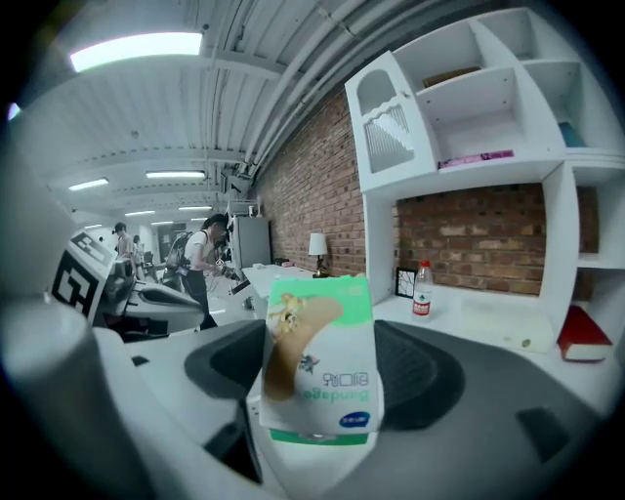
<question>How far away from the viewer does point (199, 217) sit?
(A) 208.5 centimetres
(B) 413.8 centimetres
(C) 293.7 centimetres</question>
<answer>B</answer>
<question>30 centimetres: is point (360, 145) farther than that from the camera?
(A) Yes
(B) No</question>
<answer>A</answer>
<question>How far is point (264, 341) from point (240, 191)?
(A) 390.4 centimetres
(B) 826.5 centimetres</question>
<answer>A</answer>
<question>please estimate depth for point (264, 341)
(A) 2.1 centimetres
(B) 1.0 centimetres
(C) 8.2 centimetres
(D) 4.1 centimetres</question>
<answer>C</answer>
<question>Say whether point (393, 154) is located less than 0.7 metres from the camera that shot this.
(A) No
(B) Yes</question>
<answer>B</answer>
